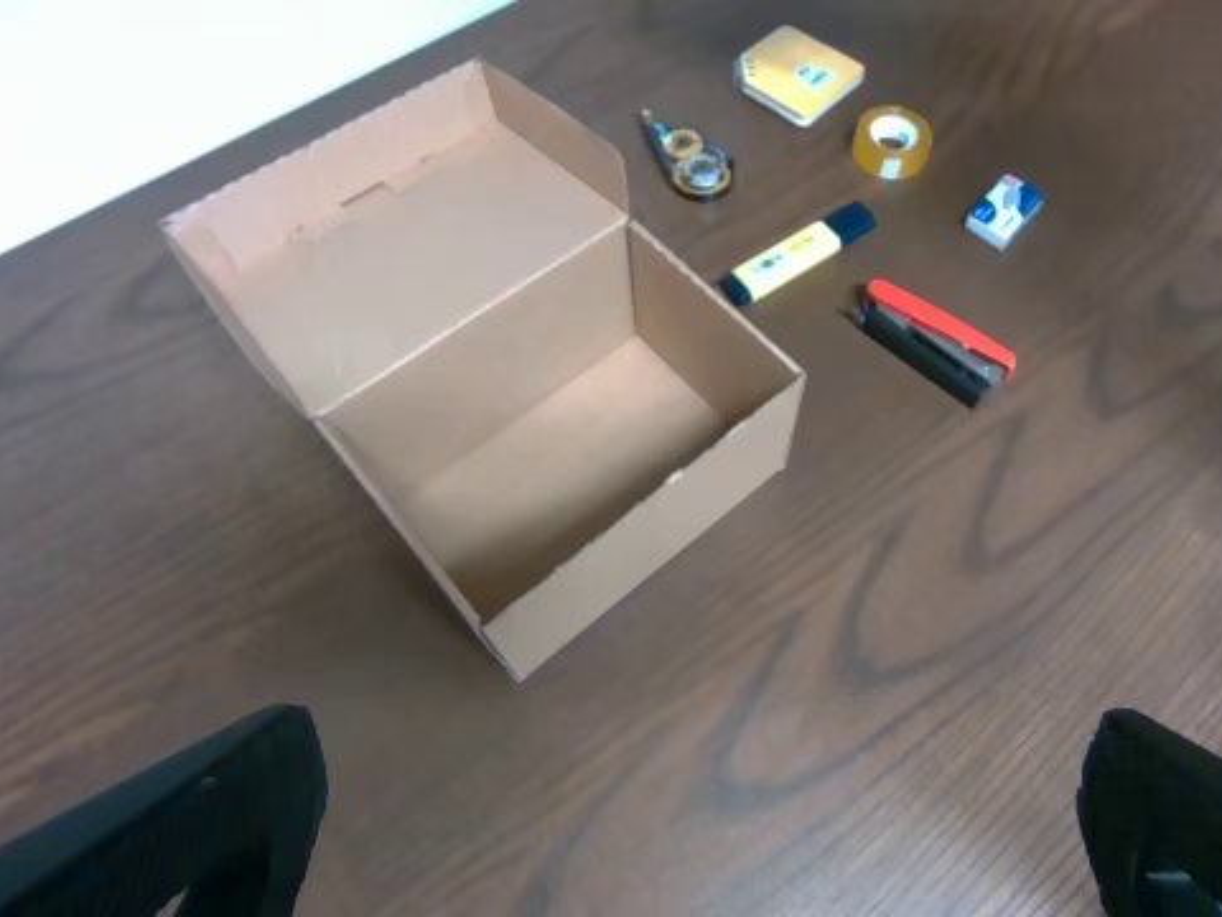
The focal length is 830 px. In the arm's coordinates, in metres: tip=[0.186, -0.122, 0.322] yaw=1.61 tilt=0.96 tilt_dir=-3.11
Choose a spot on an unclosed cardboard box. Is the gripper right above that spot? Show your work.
Unclosed cardboard box: at (546, 396)
Going straight down, the gripper lands at: (680, 873)
Offset right in the image: about -0.085 m
Offset up in the image: about 0.260 m
Image right, in the arm's axes = (cos(yaw), sin(yaw)) = (cos(1.61), sin(1.61)) = (-0.039, 0.999)
Image up, in the arm's axes = (-sin(yaw), cos(yaw)) = (-0.999, -0.039)
Move = offset right * image right + offset up * image up = -0.085 * (-0.039, 0.999) + 0.260 * (-0.999, -0.039) = (-0.256, -0.095) m
Goal = tip + move = (0.186, -0.122) + (-0.256, -0.095) = (-0.070, -0.217) m
Length of the move = sqrt((-0.256)^2 + (-0.095)^2) = 0.273 m
Lined up (within 0.02 m)? 0.273 >= 0.02, so no
